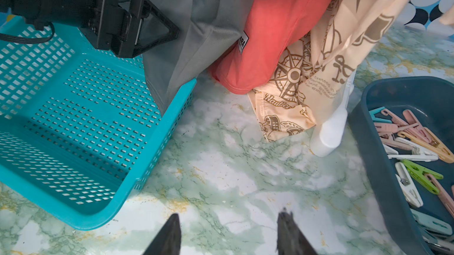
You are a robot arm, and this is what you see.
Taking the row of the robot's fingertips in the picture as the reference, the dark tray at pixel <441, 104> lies above it.
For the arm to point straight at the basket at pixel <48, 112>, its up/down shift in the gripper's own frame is 3.1 inches down.
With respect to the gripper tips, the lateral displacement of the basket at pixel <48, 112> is 13.2 inches to the left.
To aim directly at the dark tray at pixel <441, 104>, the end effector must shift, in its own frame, down.
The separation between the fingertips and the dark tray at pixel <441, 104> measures 17.1 inches.
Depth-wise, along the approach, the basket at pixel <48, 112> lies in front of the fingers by 10.5 inches.
